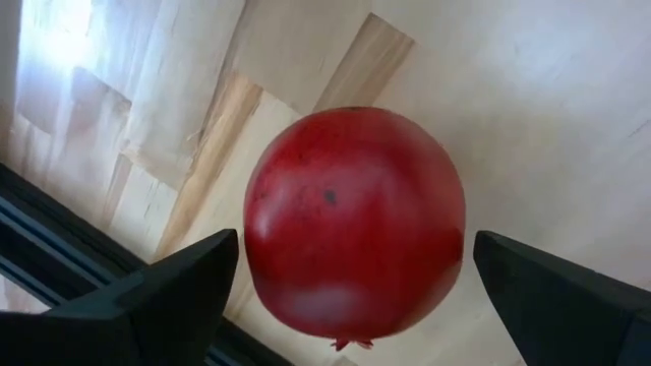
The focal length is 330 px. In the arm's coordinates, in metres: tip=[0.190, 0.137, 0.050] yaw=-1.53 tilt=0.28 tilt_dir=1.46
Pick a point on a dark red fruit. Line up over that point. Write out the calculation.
Dark red fruit: at (353, 203)
Going straight down, the gripper lands at: (358, 243)
Error right in the picture ~ 0.002 m
Error up in the picture ~ 0.021 m
Picture right, in the arm's axes = (cos(yaw), sin(yaw)) = (cos(-1.53), sin(-1.53)) = (0.041, -0.999)
Picture up, in the arm's axes = (-sin(yaw), cos(yaw)) = (0.999, 0.041)
Move = error right * picture right + error up * picture up = 0.002 * (0.041, -0.999) + 0.021 * (0.999, 0.041) = (0.021, -0.001) m
Goal = tip + move = (0.190, 0.137) + (0.021, -0.001) = (0.211, 0.136) m
Distance to move = sqrt(0.021**2 + (-0.001)**2) = 0.021 m
Lined up before moving (within 0.02 m)? 0.021 >= 0.02, so no
